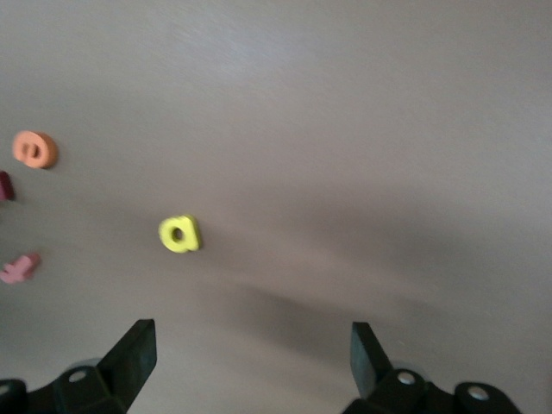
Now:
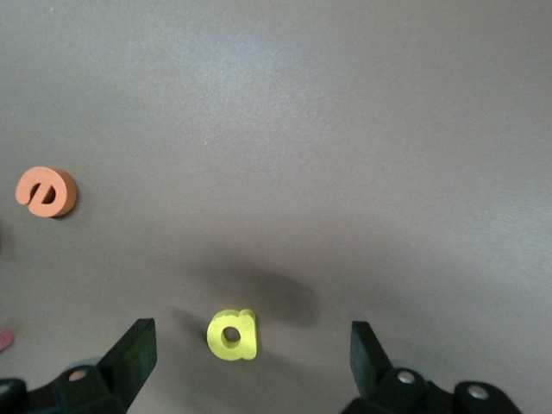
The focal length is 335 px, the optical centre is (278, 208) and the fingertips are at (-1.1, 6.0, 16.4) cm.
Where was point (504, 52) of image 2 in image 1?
out of view
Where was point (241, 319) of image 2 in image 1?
[183, 222]
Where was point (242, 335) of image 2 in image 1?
[186, 234]
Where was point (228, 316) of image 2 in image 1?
[174, 220]
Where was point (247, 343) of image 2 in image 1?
[190, 240]
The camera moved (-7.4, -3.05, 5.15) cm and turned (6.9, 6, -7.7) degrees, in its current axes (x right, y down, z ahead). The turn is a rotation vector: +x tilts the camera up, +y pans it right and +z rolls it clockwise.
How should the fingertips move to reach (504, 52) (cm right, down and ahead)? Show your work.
Same point in image 1: out of view, so can't triangulate
Estimated depth: about 15.9 cm
Right of the camera: about 10.9 cm
Down from the camera: about -7.5 cm
Offset = (right, down, depth) - fingertips = (10.9, -7.5, 15.9) - (-1.1, 6.0, 16.4) = (12.0, -13.5, -0.5) cm
Between the fingers? no
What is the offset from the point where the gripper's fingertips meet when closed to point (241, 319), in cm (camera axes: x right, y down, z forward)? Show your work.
Same point in image 1: (183, 222)
Lens distortion: small
Without the rotation = (183, 222) rotated by (-6.9, -6, 7.7) degrees = (139, 248)
Disparity in x = 139 - 241 = -102 px
Pixels from centre = 139 - 278 = -139 px
Depth = (focal length * move right - pixels from centre * move ahead) / disparity = (335 * (-7.4) - (-139) * 5.15) / (-102) = (-2479 - (-715.85)) / (-102) = -1763.15 / (-102) = 17.3 cm
Right of the camera = (x - centre x) * depth / focal length = (241 - 278) * 17.3 / 335 = -1.9 cm
Down from the camera = (y - centre y) * depth / focal length = (319 - 208) * 17.3 / 335 = 5.7 cm
Offset = (right, down, depth) - fingertips = (-1.9, 5.7, 17.3) - (-1.1, 6.0, 16.4) = (-0.8, -0.3, 0.9) cm
Between the fingers? maybe
